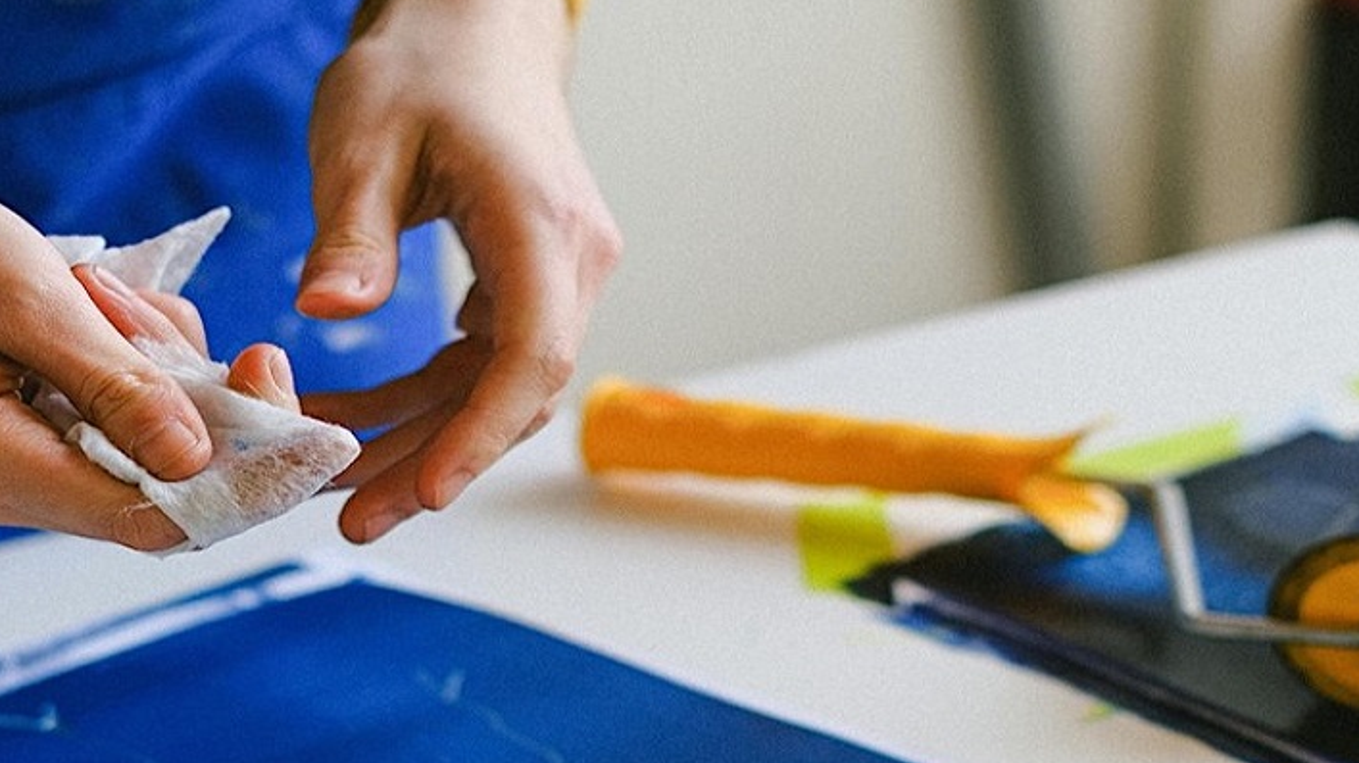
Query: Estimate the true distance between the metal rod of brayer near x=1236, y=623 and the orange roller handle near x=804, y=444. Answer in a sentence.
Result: The distance from the metal rod of brayer near x=1236, y=623 to the orange roller handle near x=804, y=444 is 18.9 centimeters.
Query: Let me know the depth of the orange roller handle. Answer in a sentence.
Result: The orange roller handle is at a depth of 108.9 centimeters.
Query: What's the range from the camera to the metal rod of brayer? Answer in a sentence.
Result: In this image, the depth of the metal rod of brayer is roughly 95.1 centimeters.
